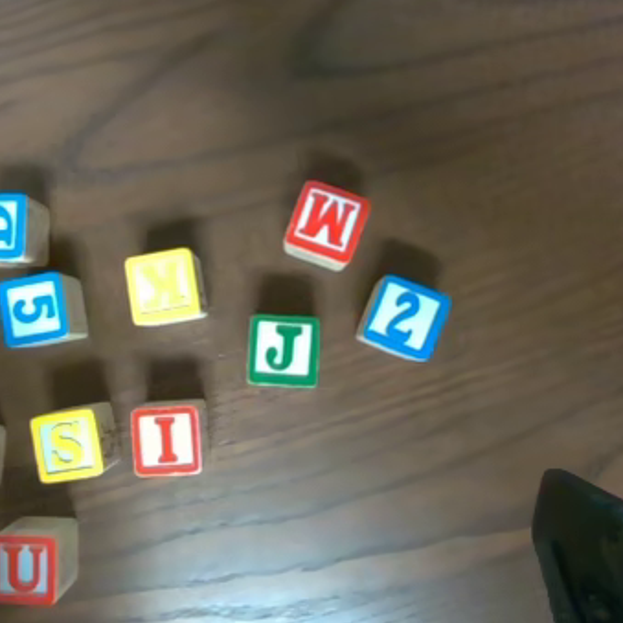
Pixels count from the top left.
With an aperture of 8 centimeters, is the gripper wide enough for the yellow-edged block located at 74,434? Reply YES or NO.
YES

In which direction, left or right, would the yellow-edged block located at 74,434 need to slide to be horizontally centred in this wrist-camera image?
right

